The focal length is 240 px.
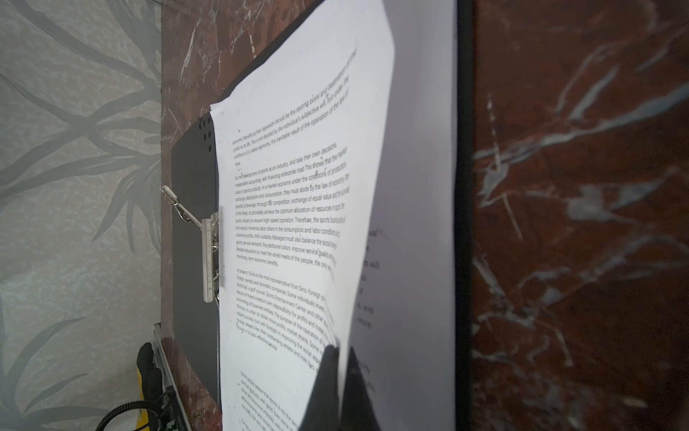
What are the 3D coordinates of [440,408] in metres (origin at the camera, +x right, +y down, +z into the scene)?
(0.037, 0.064, 0.086)

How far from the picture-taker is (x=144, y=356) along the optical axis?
567mm

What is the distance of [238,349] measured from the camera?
21.6cm

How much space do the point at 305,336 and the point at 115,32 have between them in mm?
718

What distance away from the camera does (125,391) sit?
60.0 centimetres

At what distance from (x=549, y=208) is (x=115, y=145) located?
73.0cm

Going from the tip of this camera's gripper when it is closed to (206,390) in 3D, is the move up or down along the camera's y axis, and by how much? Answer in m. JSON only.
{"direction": "down", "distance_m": 0.157}

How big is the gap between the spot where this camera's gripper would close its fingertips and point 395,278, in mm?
37

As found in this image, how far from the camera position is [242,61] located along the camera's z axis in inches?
8.46

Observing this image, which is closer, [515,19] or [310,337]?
[515,19]

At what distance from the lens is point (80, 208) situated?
50.9cm

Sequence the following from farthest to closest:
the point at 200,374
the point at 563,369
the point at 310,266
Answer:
the point at 200,374 > the point at 310,266 > the point at 563,369

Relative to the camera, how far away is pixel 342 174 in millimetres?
118

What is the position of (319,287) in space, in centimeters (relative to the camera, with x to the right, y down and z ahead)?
(-0.9, 3.7, 13.4)

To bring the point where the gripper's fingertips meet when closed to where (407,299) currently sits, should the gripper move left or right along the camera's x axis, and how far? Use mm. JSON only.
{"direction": "right", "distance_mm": 29}

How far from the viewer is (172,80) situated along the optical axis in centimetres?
42.4

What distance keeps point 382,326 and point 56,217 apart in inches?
27.59

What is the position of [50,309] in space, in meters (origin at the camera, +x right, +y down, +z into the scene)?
(-0.588, 0.177, 0.498)

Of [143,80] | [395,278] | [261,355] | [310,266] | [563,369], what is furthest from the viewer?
[143,80]

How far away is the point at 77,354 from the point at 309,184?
74.4 cm

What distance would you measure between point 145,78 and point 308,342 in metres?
0.687

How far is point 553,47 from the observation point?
67 mm

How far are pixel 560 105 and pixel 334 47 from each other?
96mm

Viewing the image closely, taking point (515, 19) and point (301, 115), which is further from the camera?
point (301, 115)

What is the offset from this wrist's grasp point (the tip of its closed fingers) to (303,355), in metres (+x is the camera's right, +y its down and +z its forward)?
(-0.019, 0.028, 0.054)

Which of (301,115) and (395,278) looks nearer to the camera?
(395,278)

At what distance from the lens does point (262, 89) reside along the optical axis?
174mm
